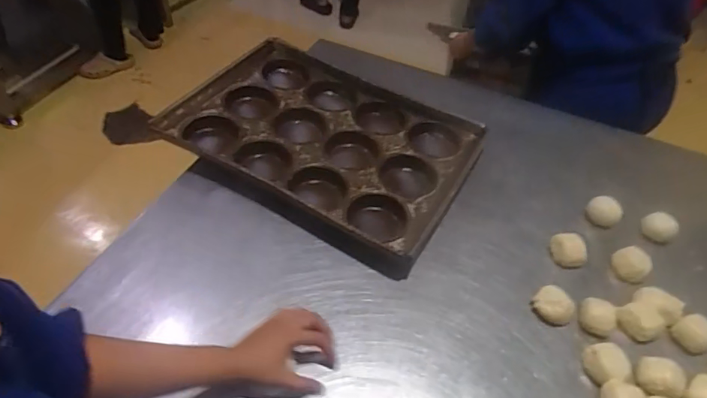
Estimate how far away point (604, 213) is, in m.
0.825
